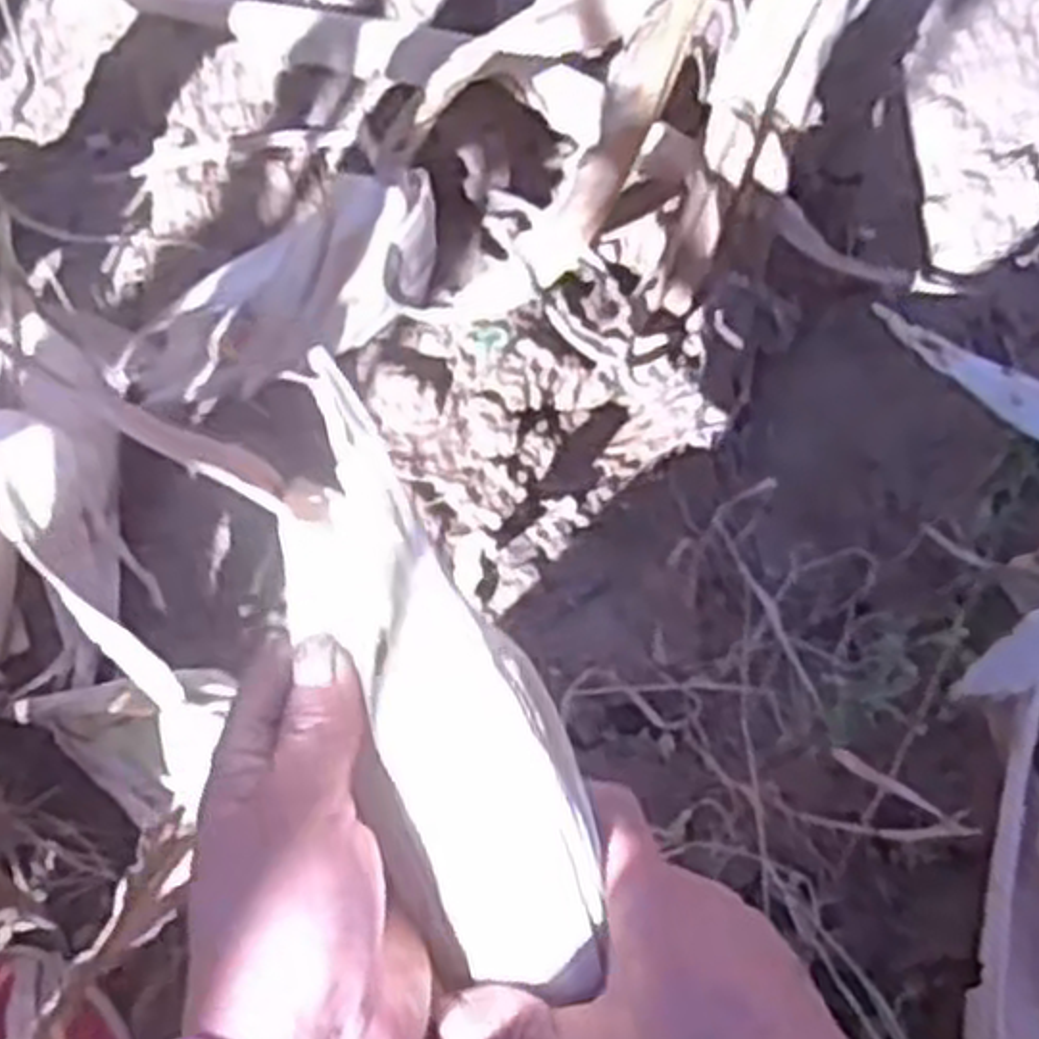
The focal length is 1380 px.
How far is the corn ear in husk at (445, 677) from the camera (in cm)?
36.9
